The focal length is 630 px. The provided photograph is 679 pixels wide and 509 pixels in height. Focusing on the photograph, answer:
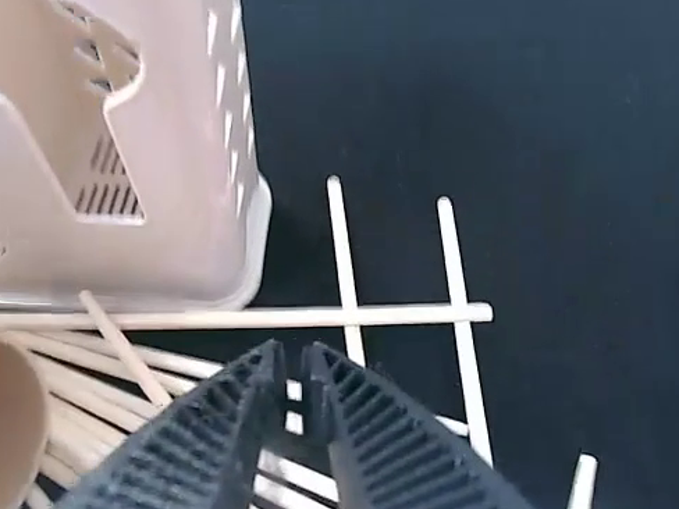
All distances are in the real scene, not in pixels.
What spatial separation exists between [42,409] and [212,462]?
0.371 ft

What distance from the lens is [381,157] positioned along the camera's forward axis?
0.261m

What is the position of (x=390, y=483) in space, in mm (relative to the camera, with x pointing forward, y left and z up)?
(92, -7, -33)

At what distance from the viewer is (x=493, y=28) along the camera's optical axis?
0.297 meters

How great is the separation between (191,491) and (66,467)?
0.133 meters

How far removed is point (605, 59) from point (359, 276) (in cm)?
15.4

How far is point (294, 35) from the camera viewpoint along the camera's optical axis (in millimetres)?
300

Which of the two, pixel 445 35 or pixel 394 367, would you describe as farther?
pixel 445 35

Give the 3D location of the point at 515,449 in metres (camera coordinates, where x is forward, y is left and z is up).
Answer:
(0.202, -0.056, -0.062)

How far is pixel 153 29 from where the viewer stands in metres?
0.132

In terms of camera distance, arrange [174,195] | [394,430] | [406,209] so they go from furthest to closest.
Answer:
[406,209] → [174,195] → [394,430]

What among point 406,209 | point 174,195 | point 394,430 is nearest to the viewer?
point 394,430

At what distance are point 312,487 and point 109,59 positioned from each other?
0.548ft

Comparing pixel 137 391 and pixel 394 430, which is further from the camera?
pixel 137 391

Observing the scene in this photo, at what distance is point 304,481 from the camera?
7.71 inches

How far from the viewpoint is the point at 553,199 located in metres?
0.248

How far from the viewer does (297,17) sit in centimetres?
30.7

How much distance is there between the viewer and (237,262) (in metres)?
0.221

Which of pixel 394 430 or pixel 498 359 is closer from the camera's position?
pixel 394 430

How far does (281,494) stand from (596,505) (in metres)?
0.096

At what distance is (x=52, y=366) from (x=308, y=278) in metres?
0.094

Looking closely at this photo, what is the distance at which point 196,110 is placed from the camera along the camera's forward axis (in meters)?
0.153

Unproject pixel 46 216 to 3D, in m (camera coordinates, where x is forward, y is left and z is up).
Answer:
(0.185, 0.086, 0.011)
